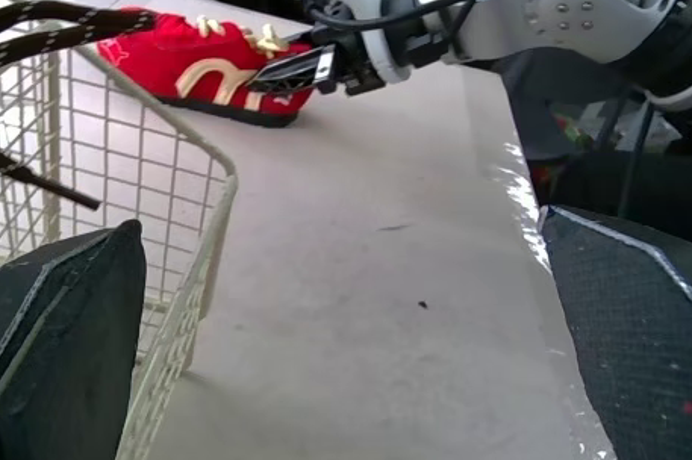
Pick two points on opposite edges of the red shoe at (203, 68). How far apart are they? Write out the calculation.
Actual span ≈ 6.5 cm
Edge pixels: (195, 109), (214, 22)
Apparent span = sqrt((214 - 195)^2 + (109 - 22)^2) = 89 px
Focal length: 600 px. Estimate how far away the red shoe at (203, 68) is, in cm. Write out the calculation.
Depth = focal length * actual span / apparent span = 600 * 6.5 / 89 = 43.8 cm
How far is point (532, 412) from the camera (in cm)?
29.1
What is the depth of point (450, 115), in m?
0.535
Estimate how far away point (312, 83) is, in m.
0.413
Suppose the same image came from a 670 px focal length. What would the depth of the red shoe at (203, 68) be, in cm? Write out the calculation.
Depth = focal length * actual span / apparent span = 670 * 6.5 / 89 = 48.9 cm
